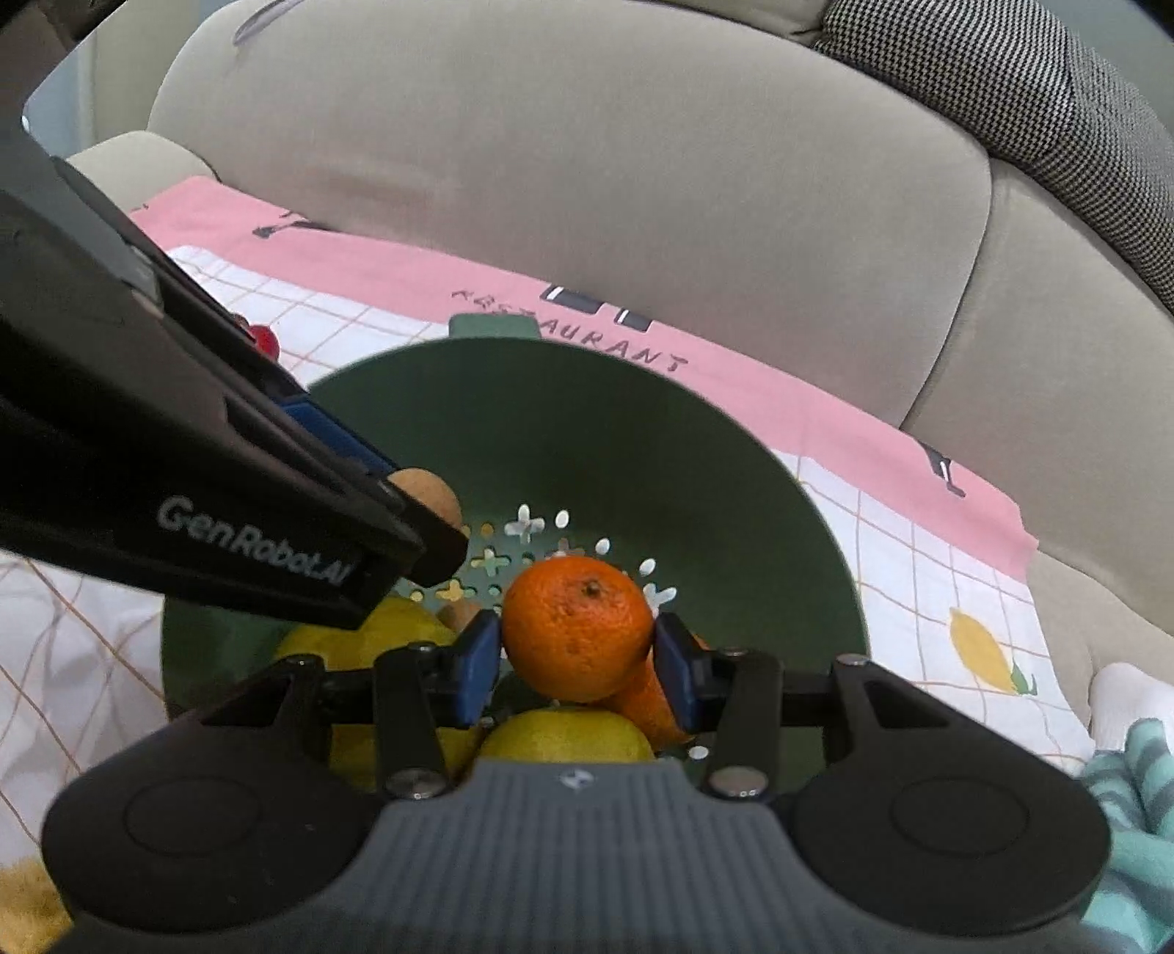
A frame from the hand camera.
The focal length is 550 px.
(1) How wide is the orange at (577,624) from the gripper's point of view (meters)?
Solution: 0.038
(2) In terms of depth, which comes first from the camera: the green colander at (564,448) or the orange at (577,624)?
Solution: orange
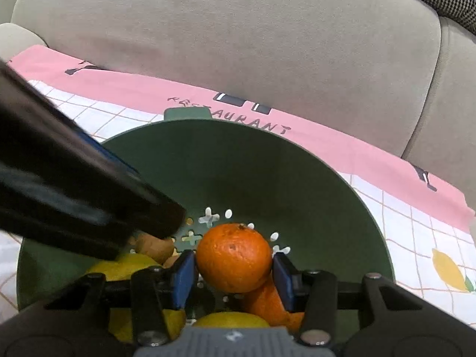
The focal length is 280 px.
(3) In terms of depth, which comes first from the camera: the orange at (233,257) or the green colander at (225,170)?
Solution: orange
